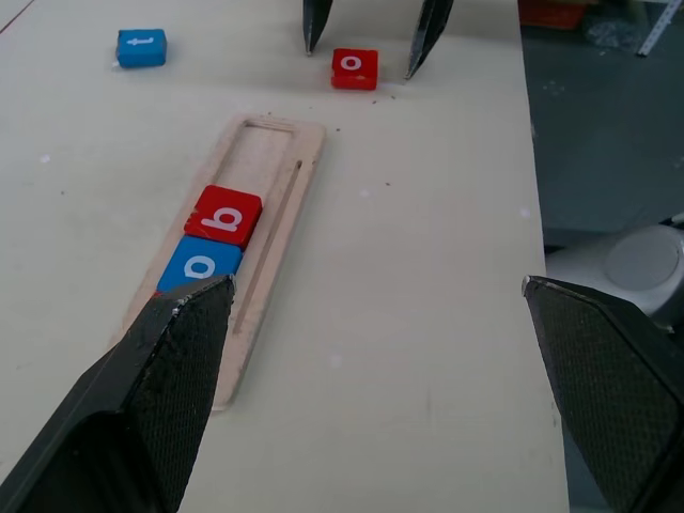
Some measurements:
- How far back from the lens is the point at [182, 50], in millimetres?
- That's 290 mm.
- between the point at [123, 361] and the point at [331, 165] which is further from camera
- The point at [331, 165] is further.
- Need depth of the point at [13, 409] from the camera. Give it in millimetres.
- It's 164 mm away.
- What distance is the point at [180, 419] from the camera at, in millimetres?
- It's roughly 71 mm from the lens.
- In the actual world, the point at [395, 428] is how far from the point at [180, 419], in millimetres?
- Looks like 111 mm.
